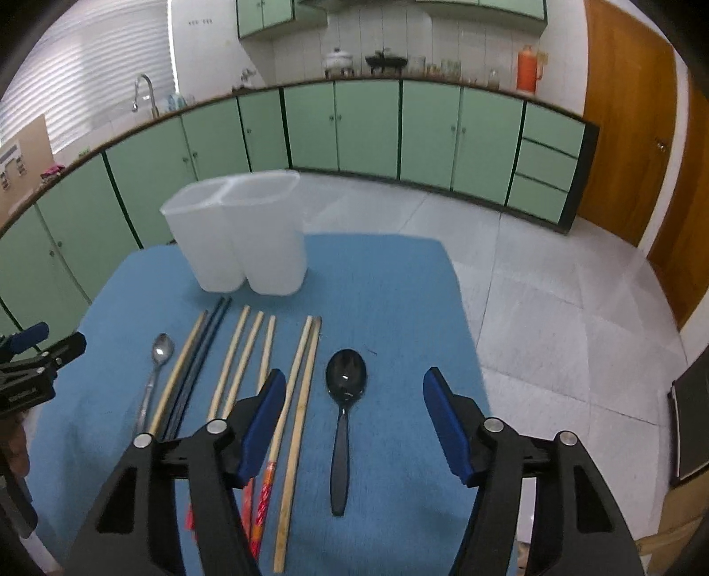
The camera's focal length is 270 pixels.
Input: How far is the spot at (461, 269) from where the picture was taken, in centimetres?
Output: 111.0 centimetres
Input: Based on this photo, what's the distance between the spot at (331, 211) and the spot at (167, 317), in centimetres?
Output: 133.9 centimetres
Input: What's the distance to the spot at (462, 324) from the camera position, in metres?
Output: 0.270 metres
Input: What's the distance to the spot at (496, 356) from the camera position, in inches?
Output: 31.5 inches
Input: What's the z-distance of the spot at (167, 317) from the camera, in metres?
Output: 0.289 metres
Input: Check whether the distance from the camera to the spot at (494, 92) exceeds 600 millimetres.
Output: Yes
